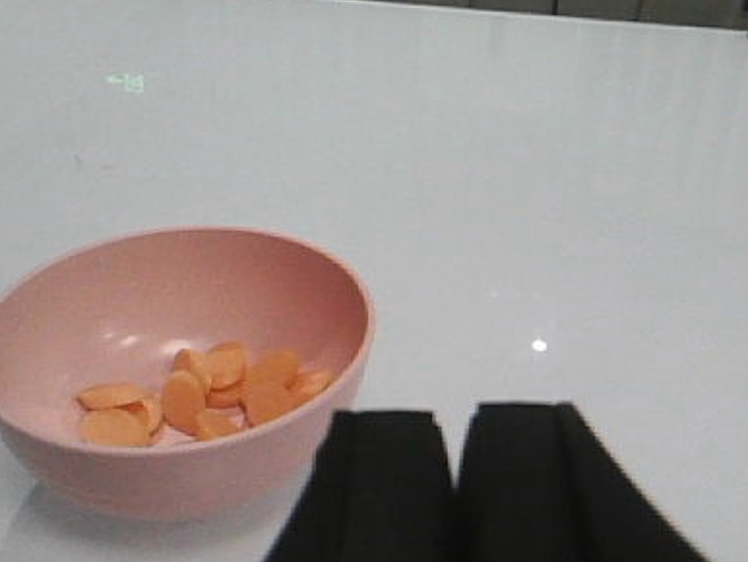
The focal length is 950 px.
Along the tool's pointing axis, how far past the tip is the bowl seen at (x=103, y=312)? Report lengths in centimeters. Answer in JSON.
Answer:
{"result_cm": 23.9}
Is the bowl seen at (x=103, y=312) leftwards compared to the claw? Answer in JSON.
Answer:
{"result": true}
